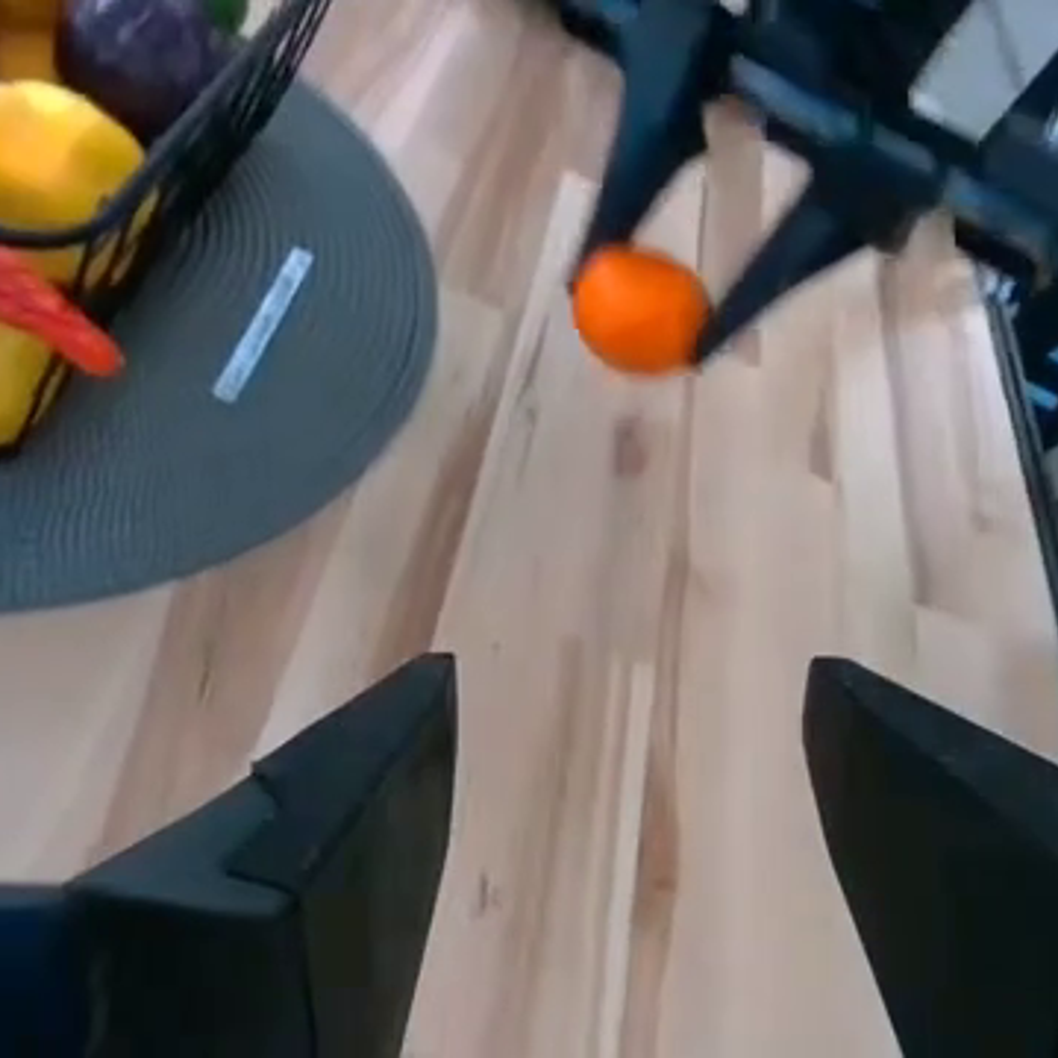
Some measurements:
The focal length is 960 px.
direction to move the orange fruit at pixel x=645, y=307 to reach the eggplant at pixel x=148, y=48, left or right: left
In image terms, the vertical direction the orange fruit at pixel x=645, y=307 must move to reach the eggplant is up.
